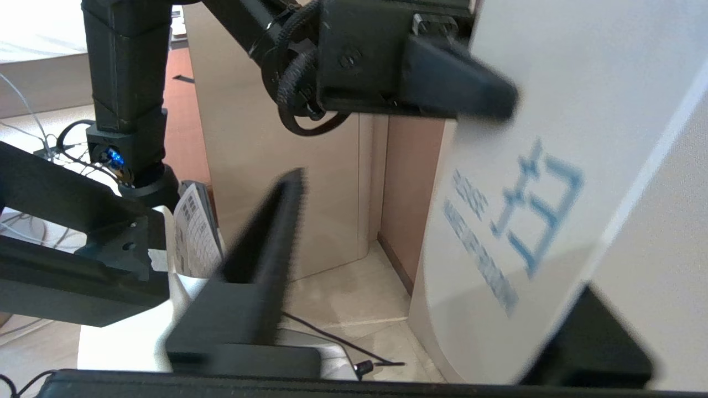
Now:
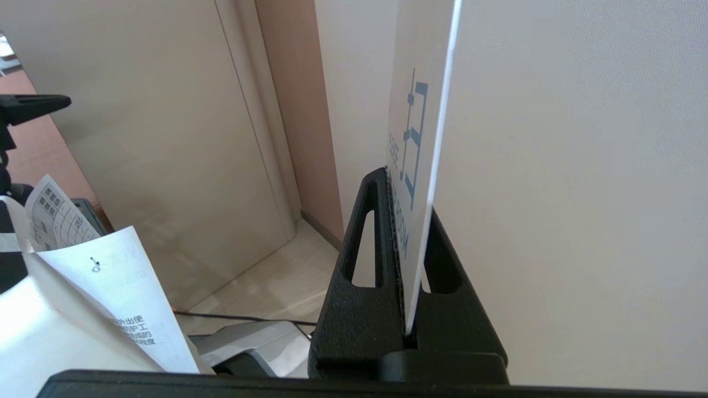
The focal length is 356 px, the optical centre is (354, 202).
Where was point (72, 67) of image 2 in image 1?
[227, 67]
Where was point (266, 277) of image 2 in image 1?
[329, 287]
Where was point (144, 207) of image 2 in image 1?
[245, 195]
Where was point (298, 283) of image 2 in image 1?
[357, 304]
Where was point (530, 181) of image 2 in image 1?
[651, 315]
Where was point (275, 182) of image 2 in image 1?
[364, 201]
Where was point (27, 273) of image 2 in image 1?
[169, 294]
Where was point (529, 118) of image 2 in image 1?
[672, 252]
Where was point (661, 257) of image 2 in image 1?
out of view
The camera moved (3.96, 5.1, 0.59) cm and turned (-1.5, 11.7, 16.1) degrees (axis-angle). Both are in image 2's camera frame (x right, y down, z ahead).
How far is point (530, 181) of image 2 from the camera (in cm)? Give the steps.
Same point in image 1: (651, 315)
Lens distortion: small
Corrected for the turn = (651, 315) rotated by (1.5, -11.7, -16.1) degrees = (559, 225)
Shift in y = 225 − 181 = 44 px
Pixels from centre = 225 − 202 = 23 px
Depth = (focal length × move down − pixels from centre × move ahead) ÷ shift = (356 × 5.1 − 23 × 0.59) ÷ 44 = (1815.6 − 13.57) ÷ 44 = 1802.03 ÷ 44 = 41.0 cm
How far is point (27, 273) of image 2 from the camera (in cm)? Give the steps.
Same point in image 1: (169, 294)
Lens distortion: small
Corrected for the turn = (169, 294) rotated by (1.5, -11.7, -16.1) degrees = (105, 360)
Shift in y = 360 − 273 = 87 px
Pixels from centre = 360 − 202 = 158 px
Depth = (focal length × move down − pixels from centre × move ahead) ÷ shift = (356 × 5.1 − 158 × 0.59) ÷ 87 = (1815.6 − 93.22) ÷ 87 = 1722.38 ÷ 87 = 19.8 cm
